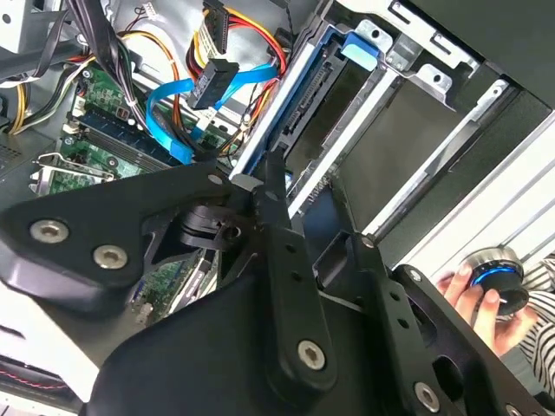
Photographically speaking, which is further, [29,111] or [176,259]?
[29,111]

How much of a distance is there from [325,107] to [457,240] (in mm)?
312

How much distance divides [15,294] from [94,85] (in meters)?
0.296

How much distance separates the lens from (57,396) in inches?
11.66

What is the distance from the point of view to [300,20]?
0.936 feet

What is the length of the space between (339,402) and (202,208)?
0.061 metres

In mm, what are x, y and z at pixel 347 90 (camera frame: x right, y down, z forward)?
(35, -56, 167)

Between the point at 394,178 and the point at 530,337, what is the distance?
664mm

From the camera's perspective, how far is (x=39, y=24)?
0.213m

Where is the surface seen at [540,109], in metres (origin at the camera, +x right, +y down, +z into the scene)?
(0.115, -0.042, 0.148)

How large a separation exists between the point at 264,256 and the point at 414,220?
122 mm

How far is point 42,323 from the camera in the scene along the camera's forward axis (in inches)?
2.40

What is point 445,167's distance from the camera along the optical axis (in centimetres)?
16.5

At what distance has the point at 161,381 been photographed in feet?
0.177

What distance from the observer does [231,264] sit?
10.9 centimetres

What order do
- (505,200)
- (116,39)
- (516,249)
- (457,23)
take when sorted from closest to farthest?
(457,23) → (116,39) → (505,200) → (516,249)

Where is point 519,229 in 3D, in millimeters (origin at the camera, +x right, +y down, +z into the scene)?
(281, 26, 392)

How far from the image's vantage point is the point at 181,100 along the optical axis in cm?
29.4

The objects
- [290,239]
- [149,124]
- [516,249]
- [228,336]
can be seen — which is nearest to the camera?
[228,336]

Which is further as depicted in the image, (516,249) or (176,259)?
(516,249)

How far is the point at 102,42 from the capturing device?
198 mm

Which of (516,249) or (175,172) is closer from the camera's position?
(175,172)

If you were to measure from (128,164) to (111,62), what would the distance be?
0.133 m
